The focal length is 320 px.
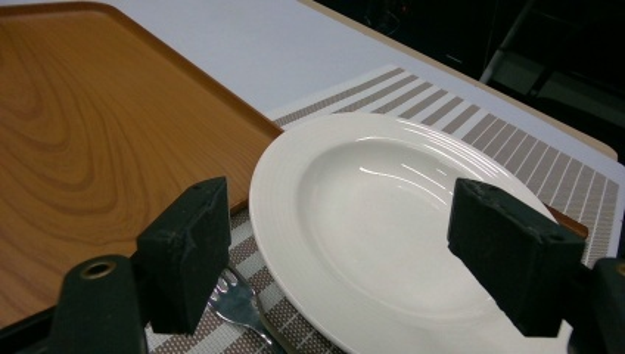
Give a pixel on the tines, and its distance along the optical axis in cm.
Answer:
(236,303), 17.5 cm

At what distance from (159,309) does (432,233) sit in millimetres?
204

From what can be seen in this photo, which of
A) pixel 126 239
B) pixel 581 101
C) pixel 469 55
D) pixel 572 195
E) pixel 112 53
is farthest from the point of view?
pixel 469 55

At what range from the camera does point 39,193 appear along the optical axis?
0.655 feet

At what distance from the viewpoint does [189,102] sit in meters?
0.299

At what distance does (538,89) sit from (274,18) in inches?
29.54

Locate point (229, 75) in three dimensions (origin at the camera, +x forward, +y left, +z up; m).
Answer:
(0.356, 0.092, 0.112)

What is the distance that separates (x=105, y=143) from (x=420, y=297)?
248mm

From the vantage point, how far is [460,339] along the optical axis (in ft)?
0.520

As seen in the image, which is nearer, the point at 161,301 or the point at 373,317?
the point at 161,301

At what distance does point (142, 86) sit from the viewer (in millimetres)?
303

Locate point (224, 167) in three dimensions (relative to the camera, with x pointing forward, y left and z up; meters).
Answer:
(0.247, 0.067, 0.007)

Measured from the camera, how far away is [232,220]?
21.7cm

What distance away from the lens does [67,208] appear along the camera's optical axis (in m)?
0.196

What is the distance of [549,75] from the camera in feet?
2.651

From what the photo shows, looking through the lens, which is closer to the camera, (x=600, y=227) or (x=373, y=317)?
(x=373, y=317)

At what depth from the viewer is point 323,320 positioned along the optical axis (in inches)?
5.67

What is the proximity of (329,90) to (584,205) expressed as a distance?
0.919 feet
